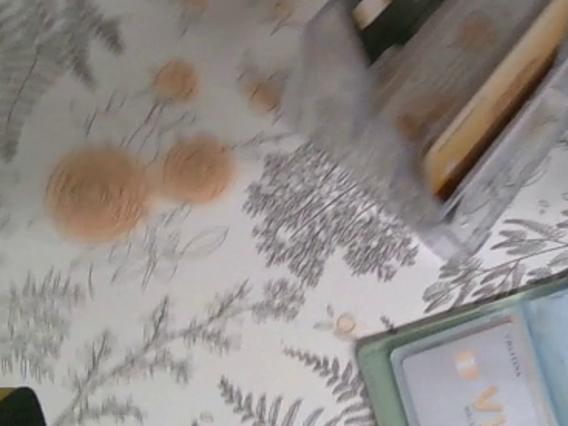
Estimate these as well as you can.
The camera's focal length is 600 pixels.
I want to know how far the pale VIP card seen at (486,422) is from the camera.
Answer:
Somewhere near 247 millimetres.
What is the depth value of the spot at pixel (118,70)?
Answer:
258 millimetres or so.
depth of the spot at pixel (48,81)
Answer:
Roughly 256 millimetres from the viewpoint.
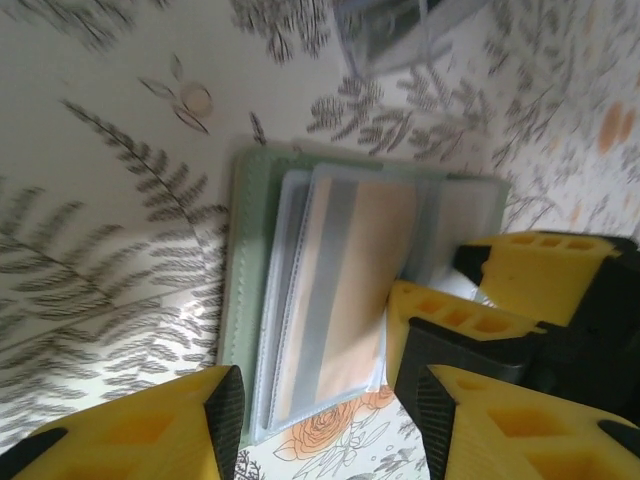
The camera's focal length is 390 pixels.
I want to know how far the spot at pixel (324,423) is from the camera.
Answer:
Somewhere near 174 millimetres.
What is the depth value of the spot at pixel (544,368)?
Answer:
100 millimetres or so.
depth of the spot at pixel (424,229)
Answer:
Roughly 164 millimetres from the viewpoint.
